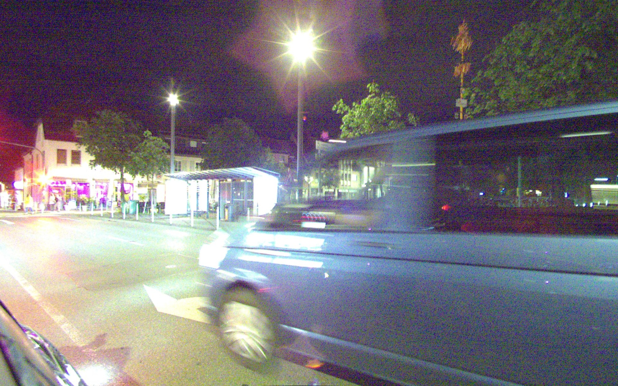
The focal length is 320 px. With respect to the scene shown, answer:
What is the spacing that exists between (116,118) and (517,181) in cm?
2967

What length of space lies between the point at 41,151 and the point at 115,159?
17.3 m

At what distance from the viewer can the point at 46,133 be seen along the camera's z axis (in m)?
32.4

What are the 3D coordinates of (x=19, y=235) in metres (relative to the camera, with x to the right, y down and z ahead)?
(-10.76, 1.61, 12.15)

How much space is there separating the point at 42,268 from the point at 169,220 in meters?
12.1

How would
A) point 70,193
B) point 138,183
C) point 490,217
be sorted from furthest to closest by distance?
point 138,183 > point 70,193 > point 490,217

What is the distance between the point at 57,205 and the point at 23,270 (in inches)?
1151

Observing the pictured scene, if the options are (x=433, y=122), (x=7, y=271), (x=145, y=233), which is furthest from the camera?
(x=145, y=233)

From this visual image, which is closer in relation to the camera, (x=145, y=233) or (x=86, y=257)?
(x=86, y=257)

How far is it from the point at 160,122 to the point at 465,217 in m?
46.1

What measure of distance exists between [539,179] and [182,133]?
147 feet

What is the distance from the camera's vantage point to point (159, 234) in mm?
12145

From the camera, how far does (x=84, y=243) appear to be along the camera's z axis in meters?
10.0

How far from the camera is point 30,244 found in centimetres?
992

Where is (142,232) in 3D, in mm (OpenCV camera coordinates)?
(-6589, 1609, 13103)

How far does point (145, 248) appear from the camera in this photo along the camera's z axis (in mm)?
8740

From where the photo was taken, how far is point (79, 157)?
33.9m

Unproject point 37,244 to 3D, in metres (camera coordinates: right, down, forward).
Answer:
(-8.16, 1.57, 9.81)

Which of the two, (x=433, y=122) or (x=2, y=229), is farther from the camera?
(x=2, y=229)

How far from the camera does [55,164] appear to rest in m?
32.6

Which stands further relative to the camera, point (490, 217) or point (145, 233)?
point (145, 233)

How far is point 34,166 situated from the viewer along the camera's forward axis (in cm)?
4003

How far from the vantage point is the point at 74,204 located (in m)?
33.7
